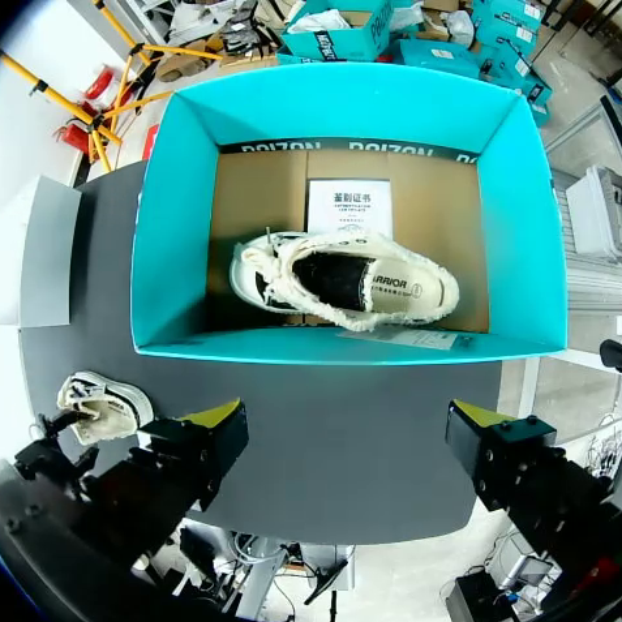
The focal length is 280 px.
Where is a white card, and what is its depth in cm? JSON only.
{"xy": [338, 202], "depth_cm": 34.5}
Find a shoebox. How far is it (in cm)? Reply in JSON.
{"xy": [468, 175], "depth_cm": 33.9}
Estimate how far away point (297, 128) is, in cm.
29.1
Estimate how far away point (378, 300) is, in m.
0.313
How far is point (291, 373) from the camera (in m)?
0.348
